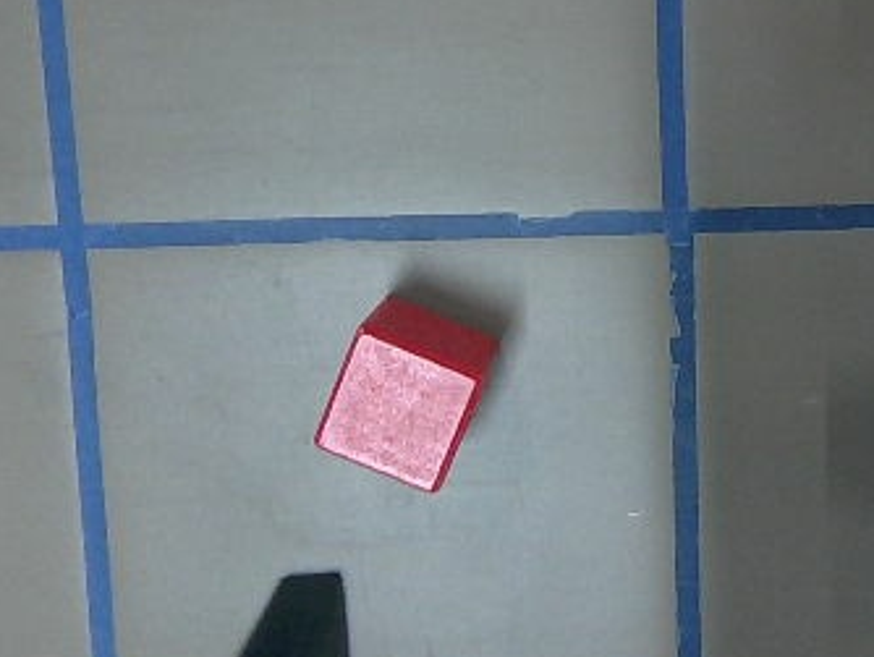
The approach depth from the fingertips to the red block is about 26.9 cm.
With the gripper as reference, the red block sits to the left.
